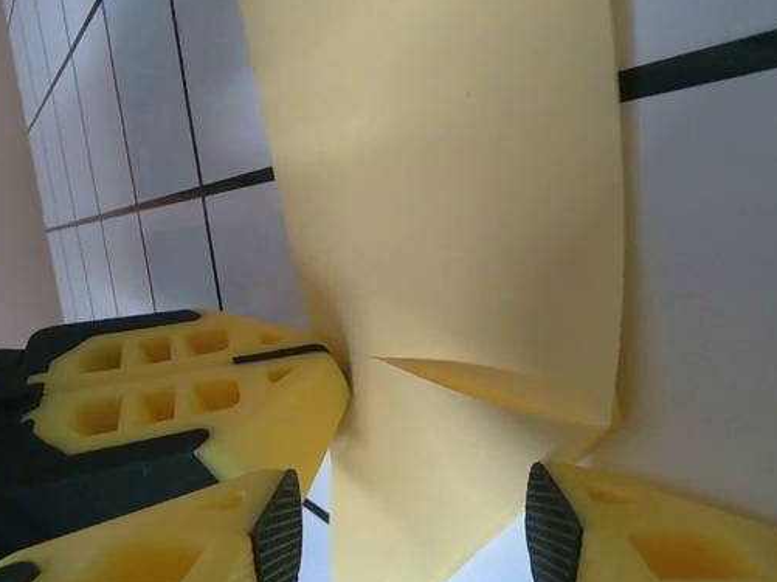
Query: Is my end effector aligned on the paper at (x=430, y=28) inside 1.3 inches?
Result: No
Query: how much further does the gripper need to advance to be level with the paper at (x=430, y=28)
A rough figure will do.
Result: 2 inches
